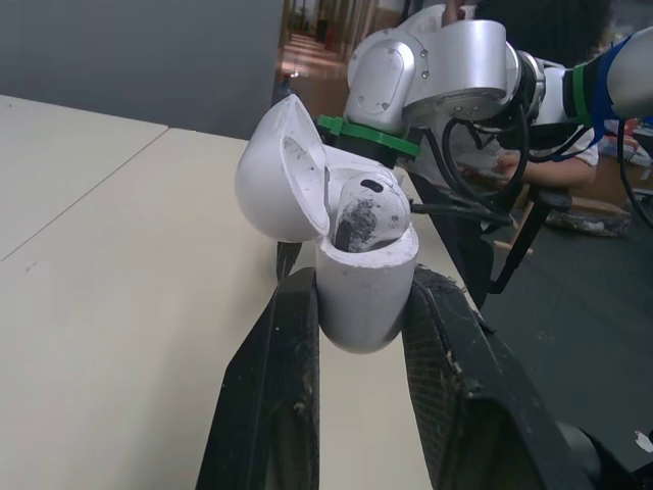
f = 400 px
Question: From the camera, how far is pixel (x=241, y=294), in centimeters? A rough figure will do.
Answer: 30 cm

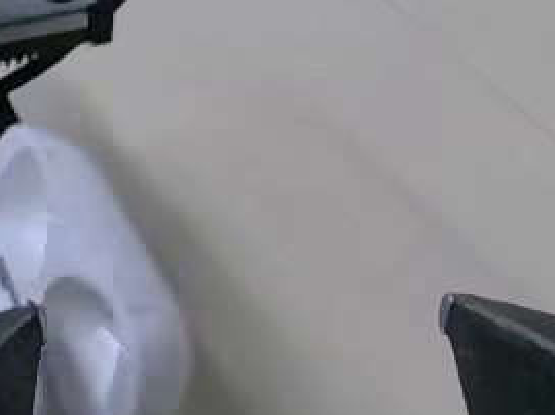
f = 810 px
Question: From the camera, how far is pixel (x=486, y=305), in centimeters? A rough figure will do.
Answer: 10 cm

